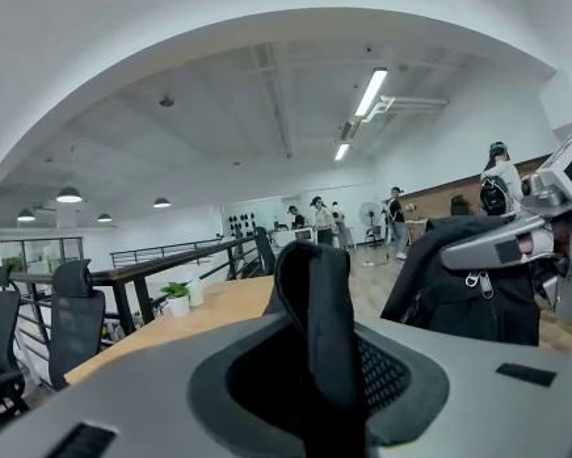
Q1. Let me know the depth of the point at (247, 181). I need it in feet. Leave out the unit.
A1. 20.8

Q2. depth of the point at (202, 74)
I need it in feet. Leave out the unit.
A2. 8.6

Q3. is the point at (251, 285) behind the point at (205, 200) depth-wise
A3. no

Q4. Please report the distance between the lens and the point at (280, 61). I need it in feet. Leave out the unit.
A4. 7.5

